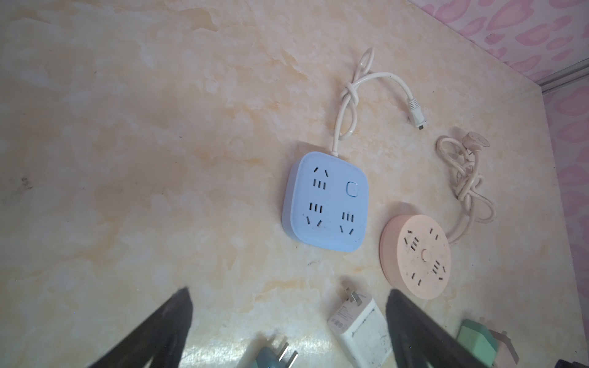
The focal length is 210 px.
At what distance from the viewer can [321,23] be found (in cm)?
31.0

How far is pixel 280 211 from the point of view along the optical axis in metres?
0.239

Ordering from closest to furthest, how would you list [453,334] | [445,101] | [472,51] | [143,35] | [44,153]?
[44,153] → [143,35] → [453,334] → [445,101] → [472,51]

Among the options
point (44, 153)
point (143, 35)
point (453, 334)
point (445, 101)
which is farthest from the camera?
point (445, 101)

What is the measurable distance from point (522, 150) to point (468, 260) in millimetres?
327

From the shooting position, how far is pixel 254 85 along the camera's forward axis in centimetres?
25.4

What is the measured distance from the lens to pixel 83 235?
173 millimetres

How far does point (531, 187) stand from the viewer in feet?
1.477

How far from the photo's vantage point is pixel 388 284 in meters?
0.275

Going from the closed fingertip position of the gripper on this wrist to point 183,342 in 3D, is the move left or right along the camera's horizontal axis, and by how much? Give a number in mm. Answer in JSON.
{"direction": "left", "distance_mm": 45}

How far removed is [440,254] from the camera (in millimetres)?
279

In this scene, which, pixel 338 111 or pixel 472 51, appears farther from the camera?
pixel 472 51

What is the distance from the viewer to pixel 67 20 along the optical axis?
0.195m

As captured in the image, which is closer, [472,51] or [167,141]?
[167,141]

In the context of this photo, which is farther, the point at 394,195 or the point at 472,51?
the point at 472,51

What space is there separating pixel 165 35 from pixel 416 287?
15.79 inches

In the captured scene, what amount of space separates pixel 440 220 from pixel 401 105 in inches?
7.40

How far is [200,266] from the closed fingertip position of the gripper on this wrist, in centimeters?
13.8

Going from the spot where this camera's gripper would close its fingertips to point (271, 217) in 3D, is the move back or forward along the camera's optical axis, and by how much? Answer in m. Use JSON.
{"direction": "forward", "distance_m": 0.138}

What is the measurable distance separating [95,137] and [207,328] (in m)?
0.195

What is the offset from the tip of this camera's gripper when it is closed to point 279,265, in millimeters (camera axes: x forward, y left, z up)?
(133, 10, -34)

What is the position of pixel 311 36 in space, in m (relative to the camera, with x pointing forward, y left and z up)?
(0.299, -0.035, 0.201)

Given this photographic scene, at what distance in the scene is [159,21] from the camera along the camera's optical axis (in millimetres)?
225

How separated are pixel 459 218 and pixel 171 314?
0.430 meters

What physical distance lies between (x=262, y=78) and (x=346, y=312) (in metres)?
0.279

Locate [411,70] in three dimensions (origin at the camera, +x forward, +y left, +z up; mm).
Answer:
(370, -222, 191)

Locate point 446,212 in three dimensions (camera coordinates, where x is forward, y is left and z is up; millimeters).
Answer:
(339, -262, -44)
